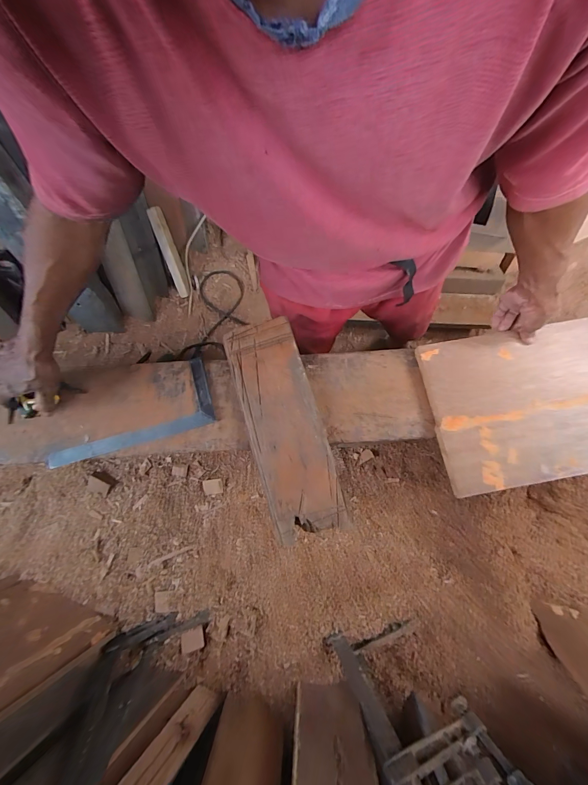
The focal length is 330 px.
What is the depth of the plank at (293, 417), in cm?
59.0
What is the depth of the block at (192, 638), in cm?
74.6
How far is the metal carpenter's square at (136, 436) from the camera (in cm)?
61.3
